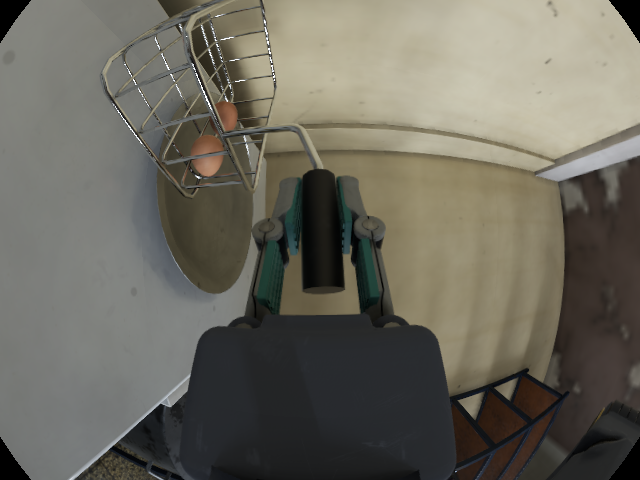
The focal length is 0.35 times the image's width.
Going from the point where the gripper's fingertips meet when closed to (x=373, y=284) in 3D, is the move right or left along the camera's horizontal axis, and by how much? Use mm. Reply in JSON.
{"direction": "right", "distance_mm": 20}

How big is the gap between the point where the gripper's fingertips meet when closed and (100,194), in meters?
0.244

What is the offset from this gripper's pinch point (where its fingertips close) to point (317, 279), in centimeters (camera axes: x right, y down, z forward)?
(-0.1, 3.9, -3.1)

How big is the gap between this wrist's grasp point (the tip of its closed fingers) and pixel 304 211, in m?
0.015

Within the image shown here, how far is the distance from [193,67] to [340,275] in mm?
158

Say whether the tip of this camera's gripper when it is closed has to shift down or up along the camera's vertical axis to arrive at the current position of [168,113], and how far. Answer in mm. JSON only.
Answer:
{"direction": "up", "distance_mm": 182}

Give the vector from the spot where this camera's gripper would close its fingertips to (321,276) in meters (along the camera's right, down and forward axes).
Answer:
(0.001, 0.037, -0.031)

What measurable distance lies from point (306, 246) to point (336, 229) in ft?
0.059

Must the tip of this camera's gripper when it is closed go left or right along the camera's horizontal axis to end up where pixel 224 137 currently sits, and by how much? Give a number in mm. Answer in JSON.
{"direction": "left", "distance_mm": 78}

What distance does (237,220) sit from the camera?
57.7 centimetres

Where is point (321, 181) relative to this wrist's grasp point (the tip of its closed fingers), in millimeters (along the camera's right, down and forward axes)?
(1, -13, -9)

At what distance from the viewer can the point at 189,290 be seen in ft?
1.157

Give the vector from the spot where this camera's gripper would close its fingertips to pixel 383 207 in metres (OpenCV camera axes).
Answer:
(0.312, -0.139, 0.938)

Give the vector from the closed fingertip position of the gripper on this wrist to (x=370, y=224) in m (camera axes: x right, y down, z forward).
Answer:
(0.024, 0.013, -0.033)

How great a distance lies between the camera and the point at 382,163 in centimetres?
108.1

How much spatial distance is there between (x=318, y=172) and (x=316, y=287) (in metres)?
0.066

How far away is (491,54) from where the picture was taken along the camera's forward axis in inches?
13.78

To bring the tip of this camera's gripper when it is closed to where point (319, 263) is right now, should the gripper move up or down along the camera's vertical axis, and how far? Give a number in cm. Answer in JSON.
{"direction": "down", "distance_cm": 3.2}

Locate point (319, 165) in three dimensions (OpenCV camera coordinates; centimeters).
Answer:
(0.0, -4.8, 14.0)

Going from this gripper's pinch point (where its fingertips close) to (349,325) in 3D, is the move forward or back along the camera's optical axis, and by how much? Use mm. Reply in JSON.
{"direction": "back", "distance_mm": 74}
